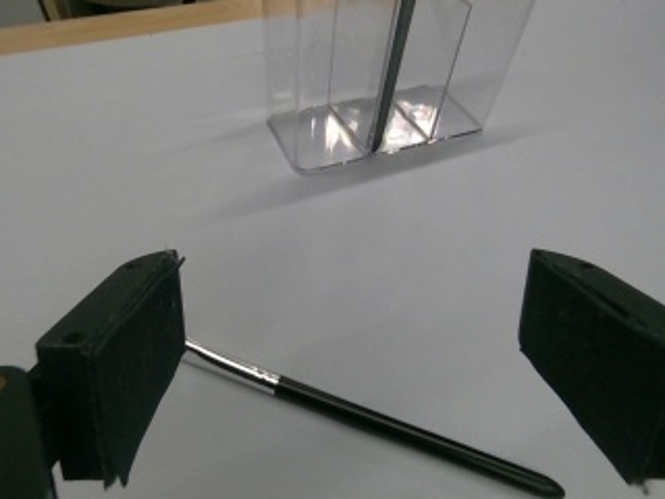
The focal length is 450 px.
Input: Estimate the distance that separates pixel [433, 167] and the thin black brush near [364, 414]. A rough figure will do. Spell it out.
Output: six inches
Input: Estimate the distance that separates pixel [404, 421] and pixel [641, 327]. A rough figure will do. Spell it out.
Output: four inches
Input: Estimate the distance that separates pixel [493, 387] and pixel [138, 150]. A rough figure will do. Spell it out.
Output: nine inches
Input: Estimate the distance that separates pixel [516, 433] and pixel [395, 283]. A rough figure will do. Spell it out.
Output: three inches
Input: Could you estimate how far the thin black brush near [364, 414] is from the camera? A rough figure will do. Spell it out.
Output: six inches
